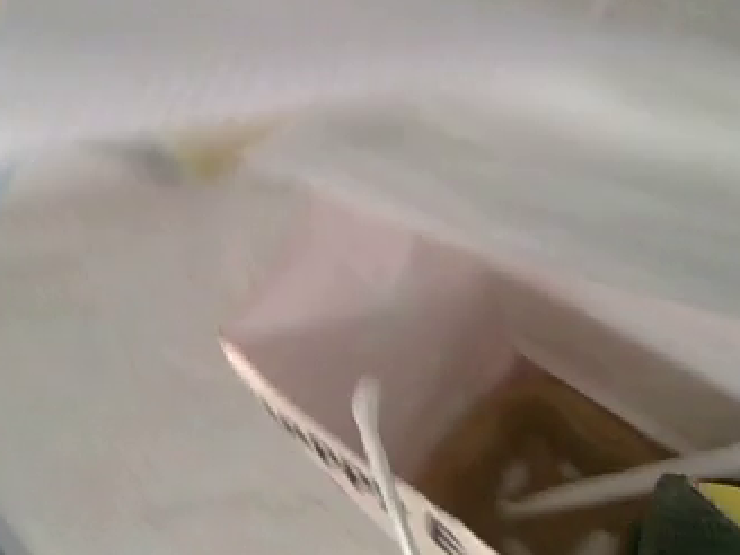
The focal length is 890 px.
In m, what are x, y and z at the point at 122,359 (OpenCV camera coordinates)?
(-0.179, 0.059, 0.633)

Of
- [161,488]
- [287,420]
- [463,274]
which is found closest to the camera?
[287,420]

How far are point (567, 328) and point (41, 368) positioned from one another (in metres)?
0.411

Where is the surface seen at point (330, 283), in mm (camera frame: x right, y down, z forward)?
(-15, 2, 322)

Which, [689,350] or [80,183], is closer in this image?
[689,350]

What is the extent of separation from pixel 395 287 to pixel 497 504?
0.638ft

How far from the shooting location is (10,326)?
2.245 feet

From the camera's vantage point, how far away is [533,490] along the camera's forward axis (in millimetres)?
496

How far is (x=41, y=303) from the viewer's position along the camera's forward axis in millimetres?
684

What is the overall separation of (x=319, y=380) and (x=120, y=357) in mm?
352

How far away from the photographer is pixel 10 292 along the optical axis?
2.300 feet

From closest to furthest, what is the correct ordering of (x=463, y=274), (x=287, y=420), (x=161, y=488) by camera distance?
(x=287, y=420), (x=463, y=274), (x=161, y=488)

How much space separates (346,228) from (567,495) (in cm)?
22.2

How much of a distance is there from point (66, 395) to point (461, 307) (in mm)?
354

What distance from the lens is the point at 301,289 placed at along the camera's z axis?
12.30 inches

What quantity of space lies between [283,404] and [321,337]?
0.048 metres

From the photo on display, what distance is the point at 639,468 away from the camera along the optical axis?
44.0 centimetres

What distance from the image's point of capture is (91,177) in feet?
2.399

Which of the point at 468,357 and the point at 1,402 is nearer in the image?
the point at 468,357

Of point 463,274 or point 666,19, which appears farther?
point 666,19

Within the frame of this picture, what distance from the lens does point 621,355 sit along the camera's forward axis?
0.410m

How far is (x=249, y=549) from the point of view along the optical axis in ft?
1.769

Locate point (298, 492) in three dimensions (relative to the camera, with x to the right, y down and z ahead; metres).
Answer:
(-0.044, 0.129, 0.545)
